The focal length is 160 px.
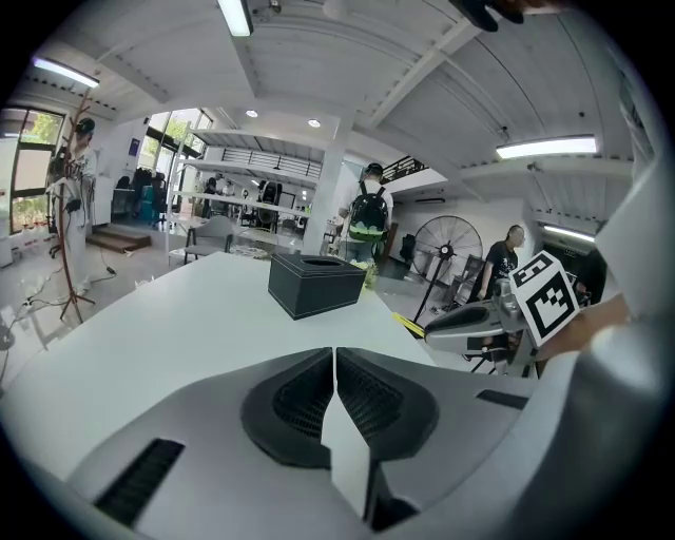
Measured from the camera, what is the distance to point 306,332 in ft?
0.866

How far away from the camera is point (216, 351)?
169 mm

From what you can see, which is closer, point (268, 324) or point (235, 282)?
point (268, 324)

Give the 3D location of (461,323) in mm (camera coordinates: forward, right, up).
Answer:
(181, 175, -70)

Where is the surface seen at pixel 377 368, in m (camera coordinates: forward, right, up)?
(0.076, 0.023, -0.052)

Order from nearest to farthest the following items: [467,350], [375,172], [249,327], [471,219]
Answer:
[467,350]
[249,327]
[375,172]
[471,219]

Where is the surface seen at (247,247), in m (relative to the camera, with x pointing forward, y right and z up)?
(1.643, -0.978, 0.282)

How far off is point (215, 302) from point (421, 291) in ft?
11.993

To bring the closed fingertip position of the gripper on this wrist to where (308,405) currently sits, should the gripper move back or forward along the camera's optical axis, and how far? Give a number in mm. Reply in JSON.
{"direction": "back", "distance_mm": 35}

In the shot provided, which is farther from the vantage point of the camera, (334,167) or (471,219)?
(471,219)

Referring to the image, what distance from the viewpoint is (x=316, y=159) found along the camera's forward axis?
1.944 meters

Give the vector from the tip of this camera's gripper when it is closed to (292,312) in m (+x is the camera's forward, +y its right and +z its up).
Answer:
(0.175, -0.086, -0.022)

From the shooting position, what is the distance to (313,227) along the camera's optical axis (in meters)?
2.265

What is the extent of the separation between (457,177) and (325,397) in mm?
3858

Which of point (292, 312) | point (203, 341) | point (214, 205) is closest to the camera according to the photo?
point (203, 341)

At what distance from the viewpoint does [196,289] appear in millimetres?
273

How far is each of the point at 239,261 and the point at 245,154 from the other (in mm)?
8340

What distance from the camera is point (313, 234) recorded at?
2298mm

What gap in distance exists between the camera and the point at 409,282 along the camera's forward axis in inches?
122.09

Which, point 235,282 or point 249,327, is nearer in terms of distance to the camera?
point 249,327

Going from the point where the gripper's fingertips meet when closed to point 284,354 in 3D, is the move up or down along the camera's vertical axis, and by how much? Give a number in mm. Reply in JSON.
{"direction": "down", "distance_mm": 64}

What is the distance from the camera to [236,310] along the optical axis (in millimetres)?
260

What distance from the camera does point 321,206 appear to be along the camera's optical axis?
2.188 m

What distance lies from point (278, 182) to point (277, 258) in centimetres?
234.4

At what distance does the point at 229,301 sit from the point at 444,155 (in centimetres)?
362.3

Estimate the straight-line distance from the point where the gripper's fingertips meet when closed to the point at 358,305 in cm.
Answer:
31.2

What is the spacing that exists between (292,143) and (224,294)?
79.99 inches
